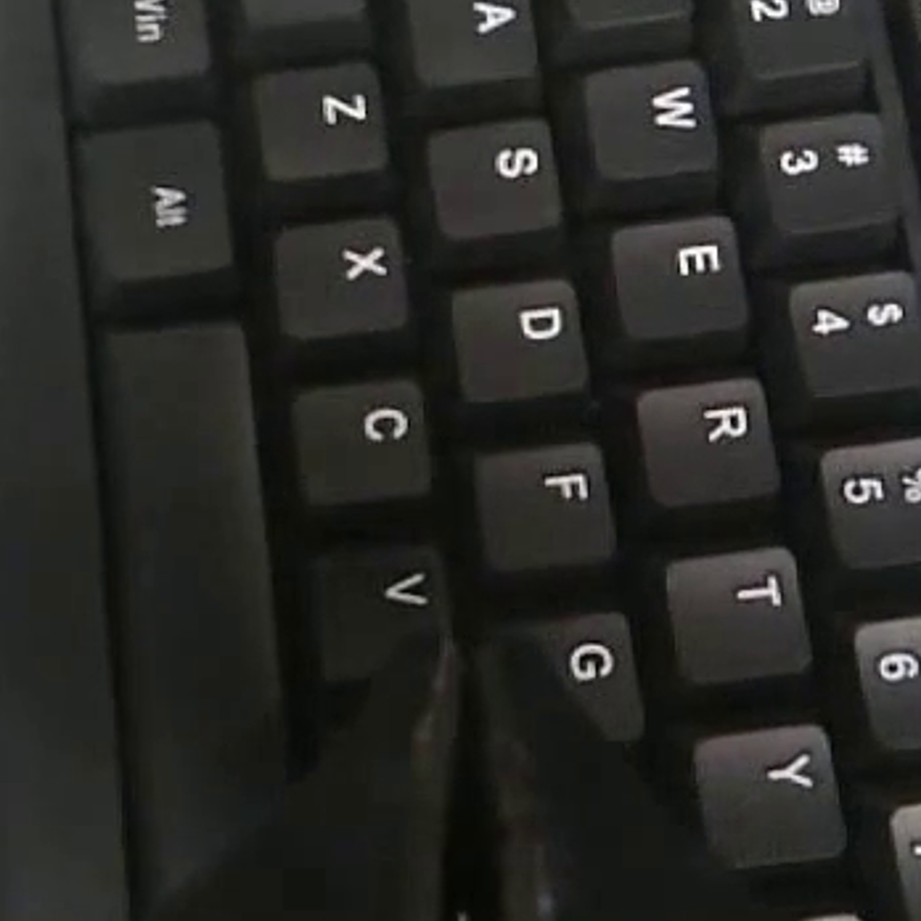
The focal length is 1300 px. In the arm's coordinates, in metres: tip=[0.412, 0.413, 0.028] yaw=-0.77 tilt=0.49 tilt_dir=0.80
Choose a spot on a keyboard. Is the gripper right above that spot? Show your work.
Keyboard: pixel (620, 260)
Going straight down, the gripper lands at: (460, 778)
Error right in the picture ≈ 0.016 m
Error up in the picture ≈ 0.058 m
Picture right, in the arm's axes = (cos(yaw), sin(yaw)) = (cos(-0.77), sin(-0.77)) = (0.718, -0.696)
Picture up, in the arm's axes = (-sin(yaw), cos(yaw)) = (0.696, 0.718)
Move = error right × picture right + error up × picture up = 0.016 × (0.718, -0.696) + 0.058 × (0.696, 0.718) = (0.052, 0.031) m
Target = tip + move = (0.412, 0.413) + (0.052, 0.031) = (0.464, 0.444) m
Length of the move = √(0.052² + 0.031²) = 0.061 m
Lined up (within 0.02 m)? 0.061 ≥ 0.02, so no
